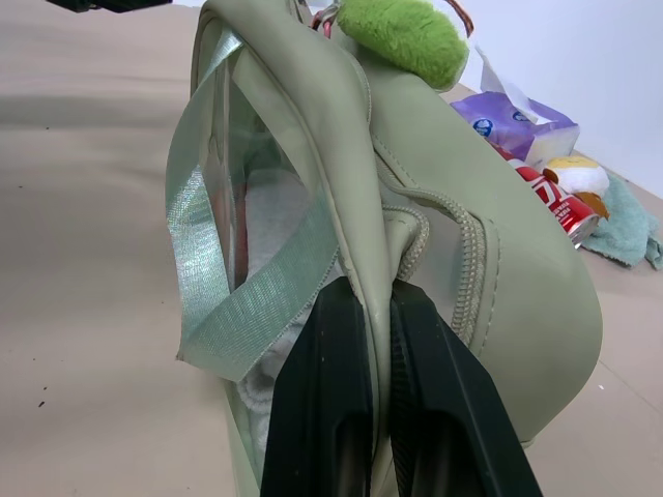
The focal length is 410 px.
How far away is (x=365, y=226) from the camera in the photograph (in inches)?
3.46

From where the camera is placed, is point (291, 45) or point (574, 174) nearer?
point (291, 45)

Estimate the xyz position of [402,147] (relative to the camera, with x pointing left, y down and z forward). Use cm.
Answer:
(-2.3, -3.1, 12.6)

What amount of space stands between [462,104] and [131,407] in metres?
0.464

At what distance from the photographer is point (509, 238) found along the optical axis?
94mm

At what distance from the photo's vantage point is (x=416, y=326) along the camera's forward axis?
71mm

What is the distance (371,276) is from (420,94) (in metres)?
0.084

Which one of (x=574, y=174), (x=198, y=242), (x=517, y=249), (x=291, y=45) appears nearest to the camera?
(x=517, y=249)

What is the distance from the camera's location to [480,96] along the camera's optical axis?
49.6 centimetres

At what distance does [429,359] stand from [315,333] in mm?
19

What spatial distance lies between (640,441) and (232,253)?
273 mm

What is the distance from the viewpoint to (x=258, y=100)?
138 mm

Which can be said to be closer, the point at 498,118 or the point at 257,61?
the point at 257,61

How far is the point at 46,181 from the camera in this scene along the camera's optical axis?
0.999ft

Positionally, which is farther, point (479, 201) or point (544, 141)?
point (544, 141)

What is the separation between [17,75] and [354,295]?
496 millimetres

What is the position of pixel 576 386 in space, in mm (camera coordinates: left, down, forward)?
(-63, 35, 102)

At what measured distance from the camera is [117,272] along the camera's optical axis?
0.257m

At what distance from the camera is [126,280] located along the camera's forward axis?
25.5 cm

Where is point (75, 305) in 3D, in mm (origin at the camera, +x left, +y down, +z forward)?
(144, 33, 233)

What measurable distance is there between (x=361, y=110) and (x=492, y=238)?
50mm

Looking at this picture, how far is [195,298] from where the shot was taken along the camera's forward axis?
0.159m

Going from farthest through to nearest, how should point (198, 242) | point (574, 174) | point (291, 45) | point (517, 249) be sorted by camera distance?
point (574, 174) > point (198, 242) > point (291, 45) > point (517, 249)
